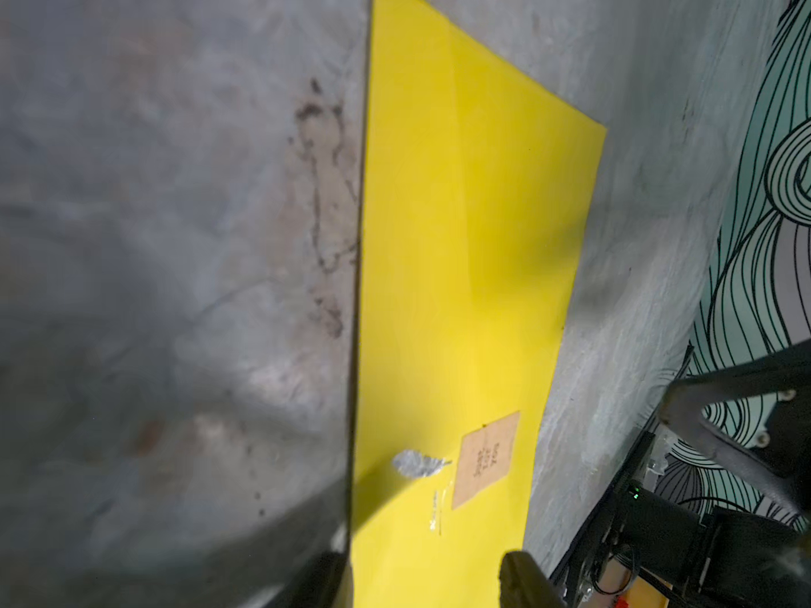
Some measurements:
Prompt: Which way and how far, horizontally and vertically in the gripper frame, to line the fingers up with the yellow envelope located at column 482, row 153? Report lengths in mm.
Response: Right by 15 mm, up by 86 mm

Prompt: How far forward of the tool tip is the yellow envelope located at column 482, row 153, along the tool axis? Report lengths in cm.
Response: 4.4 cm

